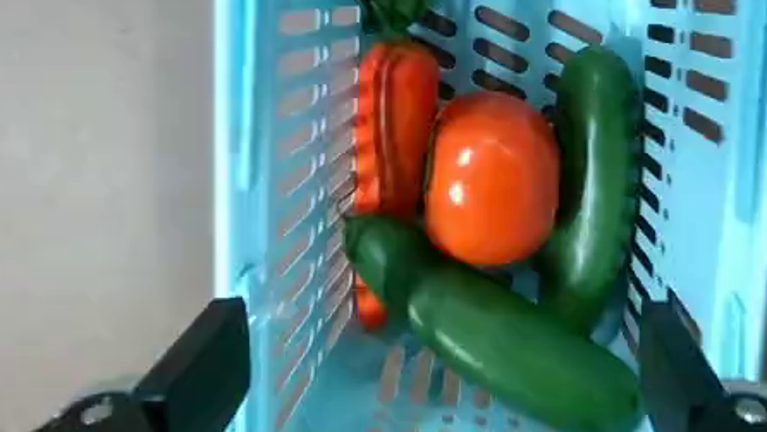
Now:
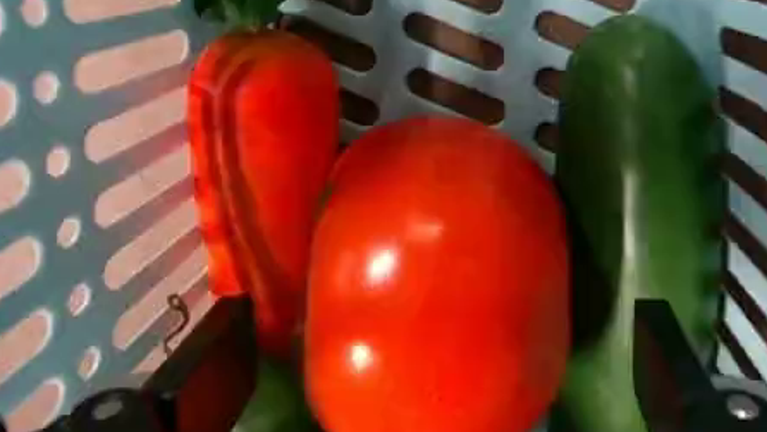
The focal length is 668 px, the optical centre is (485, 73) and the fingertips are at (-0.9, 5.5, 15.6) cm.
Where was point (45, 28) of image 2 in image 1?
[325, 27]
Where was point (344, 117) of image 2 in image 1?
[437, 94]
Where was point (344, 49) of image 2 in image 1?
[440, 55]
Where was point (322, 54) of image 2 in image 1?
[432, 56]
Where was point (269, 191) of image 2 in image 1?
[403, 125]
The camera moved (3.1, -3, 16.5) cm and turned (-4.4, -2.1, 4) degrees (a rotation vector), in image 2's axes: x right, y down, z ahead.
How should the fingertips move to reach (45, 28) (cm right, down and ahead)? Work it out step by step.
In image 1: (325, 27)
Lens distortion: small
Corrected for the turn = (325, 27) rotated by (4.4, 2.1, -4) degrees = (345, -14)
Disparity in x = 345 - 45 = 300 px
Pixels from centre = 345 - 485 = -140 px
Depth = (focal length * move right - pixels from centre * move ahead) / disparity = (668 * 3.1 - (-140) * 16.5) / 300 = (2070.8 - (-2310)) / 300 = 4380.8 / 300 = 14.6 cm
Right of the camera = (x - centre x) * depth / focal length = (45 - 485) * 14.6 / 668 = -9.6 cm
Down from the camera = (y - centre y) * depth / focal length = (28 - 73) * 14.6 / 668 = -1.0 cm
From the fingertips = (right, down, depth) - fingertips = (-9.6, -1.0, 14.6) - (-0.9, 5.5, 15.6) = (-8.7, -6.5, -1.0) cm
If I closed now, would that point be between the fingertips? no
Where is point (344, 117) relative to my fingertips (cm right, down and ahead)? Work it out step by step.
In image 1: (437, 94)
Lens distortion: small
Corrected for the turn = (437, 94) rotated by (4.4, 2.1, -4) degrees = (461, 45)
Disparity in x = 461 - 344 = 117 px
Pixels from centre = 461 - 485 = -24 px
Depth = (focal length * move right - pixels from centre * move ahead) / disparity = (668 * 3.1 - (-24) * 16.5) / 117 = (2070.8 - (-396)) / 117 = 2466.8 / 117 = 21.1 cm
Right of the camera = (x - centre x) * depth / focal length = (344 - 485) * 21.1 / 668 = -4.5 cm
Down from the camera = (y - centre y) * depth / focal length = (117 - 73) * 21.1 / 668 = 1.4 cm
From the fingertips = (right, down, depth) - fingertips = (-4.5, 1.4, 21.1) - (-0.9, 5.5, 15.6) = (-3.6, -4.1, 5.5) cm
If I closed now, would that point be between the fingertips? no
